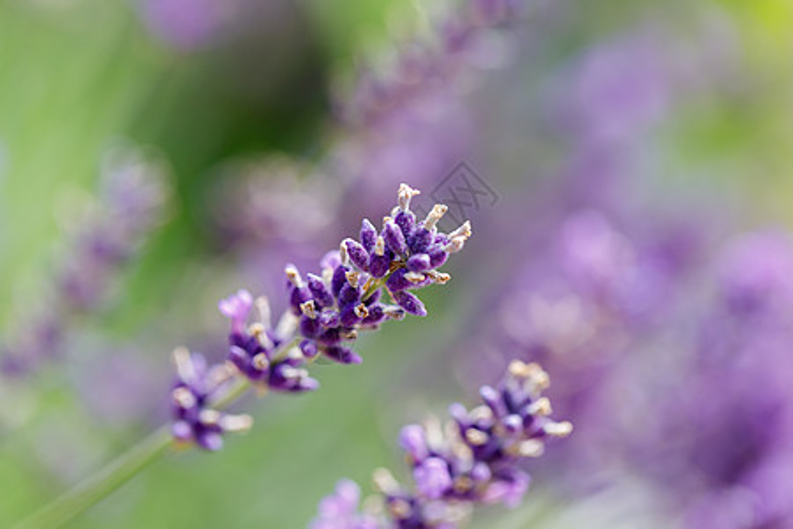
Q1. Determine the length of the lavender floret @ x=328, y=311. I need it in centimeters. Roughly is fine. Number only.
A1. 4

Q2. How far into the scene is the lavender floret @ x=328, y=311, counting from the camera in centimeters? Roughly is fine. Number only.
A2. 20

